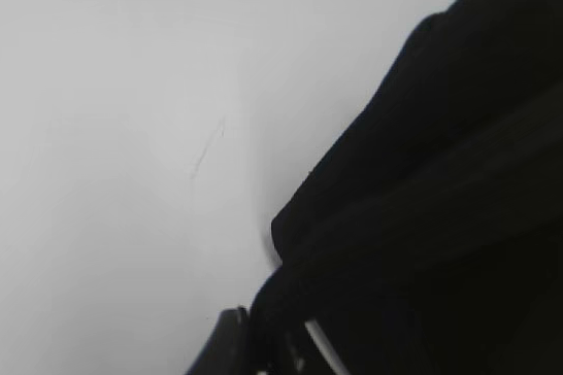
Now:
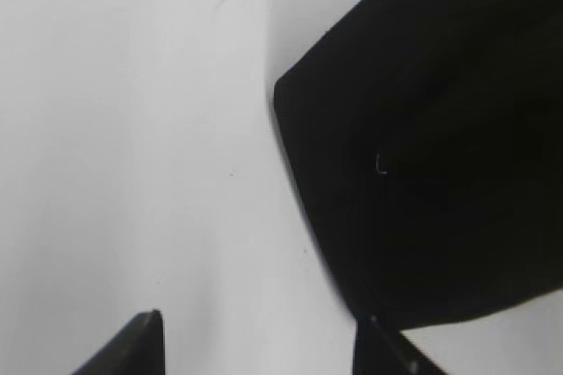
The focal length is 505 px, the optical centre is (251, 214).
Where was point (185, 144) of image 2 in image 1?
[169, 317]
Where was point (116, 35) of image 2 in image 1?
[80, 225]
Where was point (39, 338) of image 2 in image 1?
out of view
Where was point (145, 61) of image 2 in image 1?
[113, 242]
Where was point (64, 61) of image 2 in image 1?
[32, 266]
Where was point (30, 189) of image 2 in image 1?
out of view
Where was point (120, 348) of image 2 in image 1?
on the gripper
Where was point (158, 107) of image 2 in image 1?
[134, 285]
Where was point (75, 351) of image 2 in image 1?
out of view
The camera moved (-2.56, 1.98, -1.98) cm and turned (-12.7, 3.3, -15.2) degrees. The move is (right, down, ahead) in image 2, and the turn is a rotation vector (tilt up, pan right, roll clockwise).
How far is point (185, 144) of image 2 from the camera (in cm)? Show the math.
Same point in image 1: (169, 317)
Lens distortion: small
Without the rotation = (169, 317) rotated by (12.7, -3.3, 15.2) degrees = (131, 177)
Parallax in x = 131 - 185 = -54 px
Pixels from centre = 131 - 251 = -120 px
Depth = (focal length × move right - pixels from centre × move ahead) / parallax = (505 × (-2.56) - (-120) × (-1.98)) / (-54) = (-1292.8 - 237.6) / (-54) = -1530.4 / (-54) = 28.3 cm
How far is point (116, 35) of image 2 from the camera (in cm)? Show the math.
Same point in image 1: (80, 225)
Lens distortion: small
Without the rotation = (80, 225) rotated by (12.7, -3.3, 15.2) degrees = (60, 60)
Parallax in x = 60 - 116 = -56 px
Pixels from centre = 60 - 251 = -191 px
Depth = (focal length × move right - pixels from centre × move ahead) / parallax = (505 × (-2.56) - (-191) × (-1.98)) / (-56) = (-1292.8 - 378.18) / (-56) = -1670.98 / (-56) = 29.8 cm
